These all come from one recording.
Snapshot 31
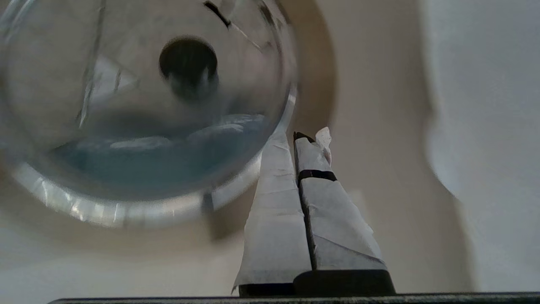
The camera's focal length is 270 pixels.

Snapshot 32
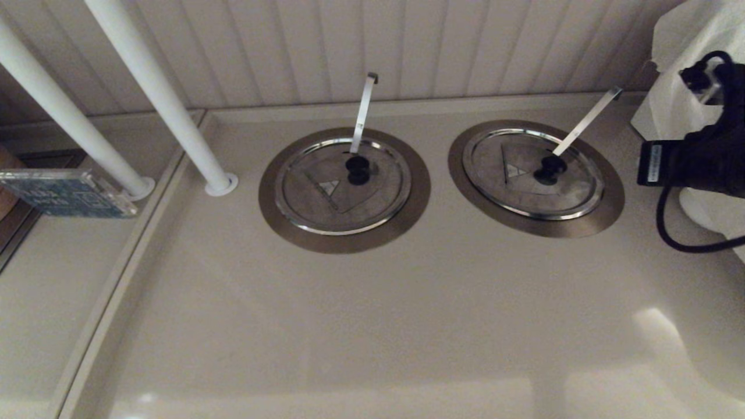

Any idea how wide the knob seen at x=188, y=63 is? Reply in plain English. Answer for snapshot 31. Somewhere near 1.9 inches.
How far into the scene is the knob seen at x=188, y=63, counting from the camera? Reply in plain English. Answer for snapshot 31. 9.1 inches from the camera.
